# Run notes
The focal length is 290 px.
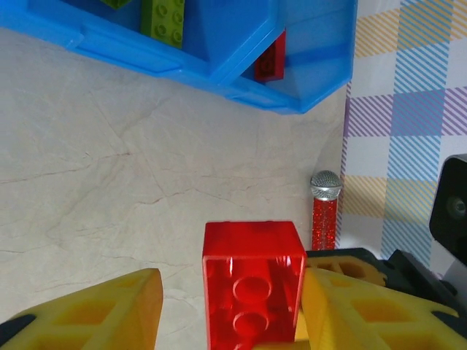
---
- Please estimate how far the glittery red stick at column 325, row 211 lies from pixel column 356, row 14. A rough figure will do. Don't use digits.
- twelve inches
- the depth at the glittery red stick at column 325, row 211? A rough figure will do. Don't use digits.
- nineteen inches
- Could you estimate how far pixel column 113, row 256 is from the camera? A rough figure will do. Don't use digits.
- ten inches
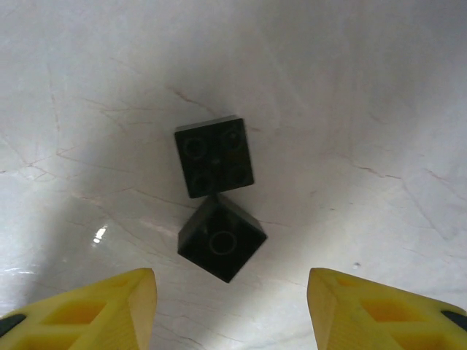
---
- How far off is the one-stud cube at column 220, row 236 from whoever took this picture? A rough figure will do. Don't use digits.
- five inches
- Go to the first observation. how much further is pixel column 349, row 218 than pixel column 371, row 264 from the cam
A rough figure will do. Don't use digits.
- twenty inches
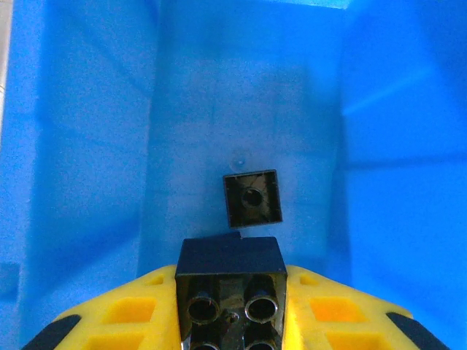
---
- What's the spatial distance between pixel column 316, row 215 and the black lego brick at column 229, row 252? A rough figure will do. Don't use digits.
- five inches
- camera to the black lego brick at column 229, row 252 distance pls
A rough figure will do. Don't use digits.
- three inches
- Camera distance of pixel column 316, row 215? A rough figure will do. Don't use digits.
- eight inches
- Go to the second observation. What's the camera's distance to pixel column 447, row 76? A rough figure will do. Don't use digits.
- six inches
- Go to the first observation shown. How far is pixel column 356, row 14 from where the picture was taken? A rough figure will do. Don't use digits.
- twelve inches
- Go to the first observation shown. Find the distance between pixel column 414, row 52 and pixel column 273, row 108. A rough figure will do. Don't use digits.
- seventeen inches
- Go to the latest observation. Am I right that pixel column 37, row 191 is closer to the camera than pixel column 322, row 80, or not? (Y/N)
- Y
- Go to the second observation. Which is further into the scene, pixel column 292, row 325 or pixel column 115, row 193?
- pixel column 292, row 325
